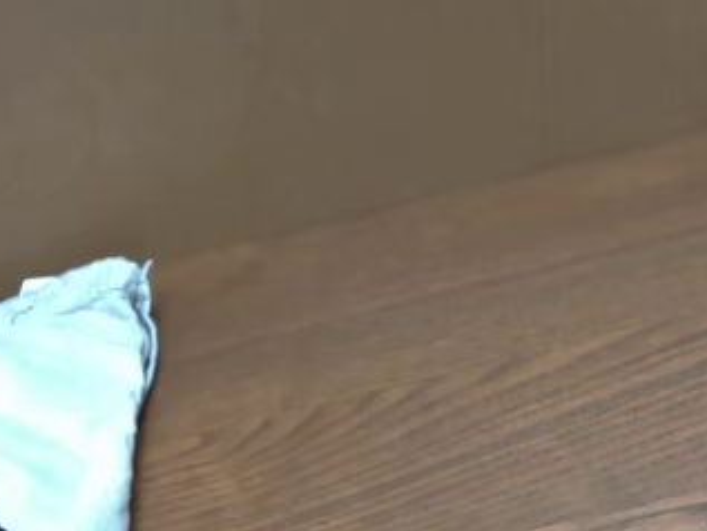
viewer distance to the surface at [589, 440] (centimetres) = 33.5
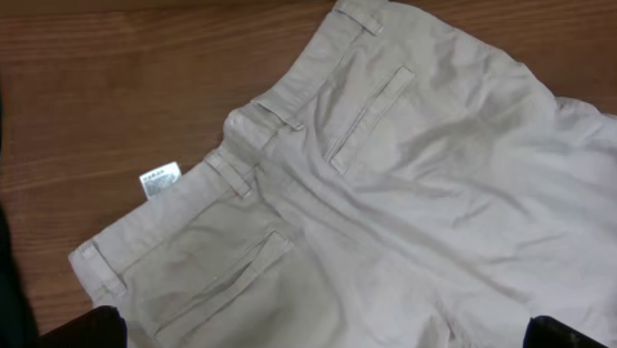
viewer distance to the surface at [204, 7] (centimetres) = 44.1
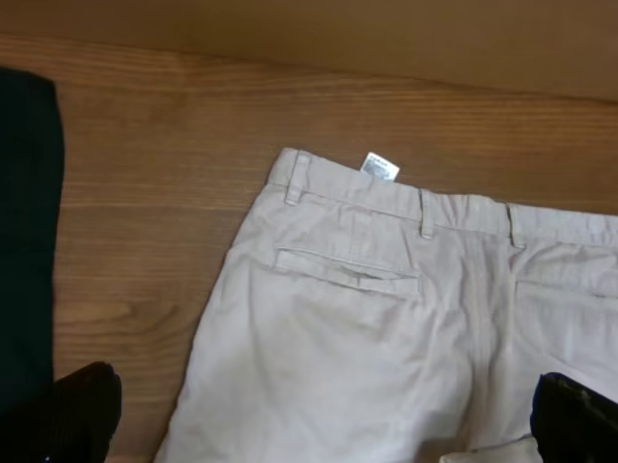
viewer distance to the surface at [91, 188] (centimetres) = 40.8
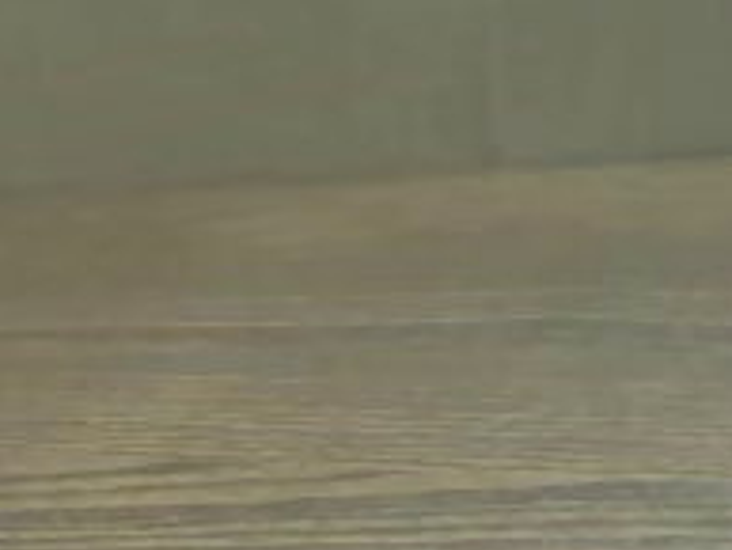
viewer distance to the surface at [47, 301] (centimetres) = 59.4
